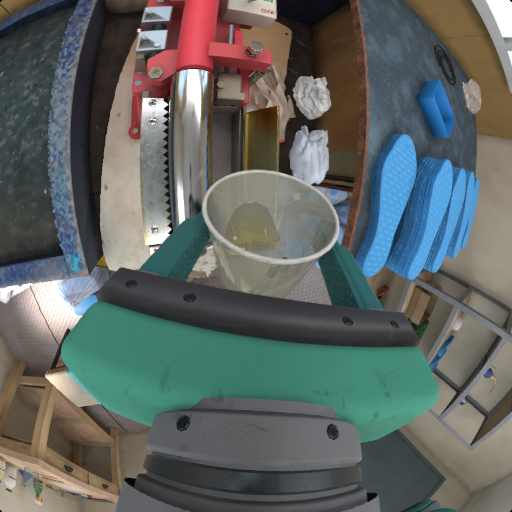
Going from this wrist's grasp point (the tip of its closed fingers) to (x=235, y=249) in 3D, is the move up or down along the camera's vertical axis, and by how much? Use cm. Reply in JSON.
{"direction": "down", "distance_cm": 2.7}

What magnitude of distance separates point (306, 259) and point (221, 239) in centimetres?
5.3

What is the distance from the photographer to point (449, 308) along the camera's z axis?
50.66 inches

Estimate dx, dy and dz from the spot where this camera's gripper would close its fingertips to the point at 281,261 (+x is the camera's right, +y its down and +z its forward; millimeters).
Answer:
(5, 34, -80)

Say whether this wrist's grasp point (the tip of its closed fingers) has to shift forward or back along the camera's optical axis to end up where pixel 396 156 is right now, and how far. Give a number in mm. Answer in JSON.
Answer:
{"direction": "forward", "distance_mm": 67}

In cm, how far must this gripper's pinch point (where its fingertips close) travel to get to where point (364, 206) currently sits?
20.1

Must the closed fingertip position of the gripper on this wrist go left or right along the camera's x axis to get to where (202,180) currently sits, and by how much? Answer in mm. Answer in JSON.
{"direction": "left", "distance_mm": 64}

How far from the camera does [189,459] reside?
0.093 feet

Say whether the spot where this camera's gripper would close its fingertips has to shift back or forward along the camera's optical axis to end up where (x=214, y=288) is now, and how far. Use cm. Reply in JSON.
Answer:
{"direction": "back", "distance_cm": 12.7}

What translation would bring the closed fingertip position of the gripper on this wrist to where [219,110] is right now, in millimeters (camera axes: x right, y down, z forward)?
(-61, -171, 46)

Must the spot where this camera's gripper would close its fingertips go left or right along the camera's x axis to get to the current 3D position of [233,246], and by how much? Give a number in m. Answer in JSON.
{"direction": "left", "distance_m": 0.024}

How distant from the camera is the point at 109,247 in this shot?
0.417 metres

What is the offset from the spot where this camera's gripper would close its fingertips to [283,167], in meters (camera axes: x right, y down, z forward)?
(0.060, -0.197, 0.318)

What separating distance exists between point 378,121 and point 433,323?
2.010 meters

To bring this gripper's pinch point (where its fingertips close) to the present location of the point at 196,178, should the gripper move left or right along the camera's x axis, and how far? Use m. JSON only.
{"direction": "left", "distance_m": 0.069}

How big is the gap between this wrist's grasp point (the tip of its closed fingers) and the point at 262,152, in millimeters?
107

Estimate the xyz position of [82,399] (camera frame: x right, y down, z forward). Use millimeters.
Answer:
(-971, 804, 748)

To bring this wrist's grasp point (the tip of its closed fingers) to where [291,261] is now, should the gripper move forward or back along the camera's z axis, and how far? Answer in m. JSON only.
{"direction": "back", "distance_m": 0.079}

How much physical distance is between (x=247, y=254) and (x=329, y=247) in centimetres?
5.5

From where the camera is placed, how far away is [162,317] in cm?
6.4
